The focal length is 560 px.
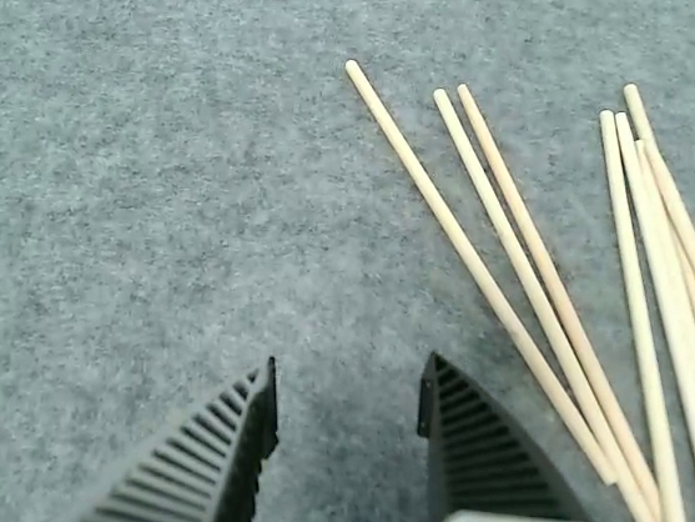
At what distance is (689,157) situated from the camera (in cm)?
25.4

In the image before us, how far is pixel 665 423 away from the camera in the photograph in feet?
0.627

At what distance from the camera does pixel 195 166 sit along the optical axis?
223mm

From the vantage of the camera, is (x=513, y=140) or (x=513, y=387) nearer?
(x=513, y=387)

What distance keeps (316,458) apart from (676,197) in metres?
0.181

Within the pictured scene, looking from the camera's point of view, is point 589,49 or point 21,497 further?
point 589,49

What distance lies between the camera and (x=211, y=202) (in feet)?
0.707

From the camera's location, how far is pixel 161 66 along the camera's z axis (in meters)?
0.250

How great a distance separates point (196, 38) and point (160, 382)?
16.4cm

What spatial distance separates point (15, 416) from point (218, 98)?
0.146 meters

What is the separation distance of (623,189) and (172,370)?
0.625 ft

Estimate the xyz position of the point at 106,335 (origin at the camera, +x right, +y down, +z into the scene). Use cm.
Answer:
(-8.0, 2.5, 18.6)

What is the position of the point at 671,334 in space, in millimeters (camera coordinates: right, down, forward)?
(117, 26, 208)

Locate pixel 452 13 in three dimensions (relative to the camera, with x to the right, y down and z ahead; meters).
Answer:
(0.052, -0.124, 0.287)

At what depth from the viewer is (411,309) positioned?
0.202 metres

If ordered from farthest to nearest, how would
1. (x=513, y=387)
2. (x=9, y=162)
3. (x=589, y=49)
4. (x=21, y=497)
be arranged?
(x=589, y=49) → (x=9, y=162) → (x=513, y=387) → (x=21, y=497)

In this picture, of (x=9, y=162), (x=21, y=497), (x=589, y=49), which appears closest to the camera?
(x=21, y=497)

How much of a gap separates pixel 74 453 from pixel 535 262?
0.564 ft

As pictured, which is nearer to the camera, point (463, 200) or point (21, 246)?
point (21, 246)

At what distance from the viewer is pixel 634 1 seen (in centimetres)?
30.7

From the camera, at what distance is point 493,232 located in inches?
8.79

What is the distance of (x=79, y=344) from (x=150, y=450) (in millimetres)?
104

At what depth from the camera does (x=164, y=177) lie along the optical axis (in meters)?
0.219
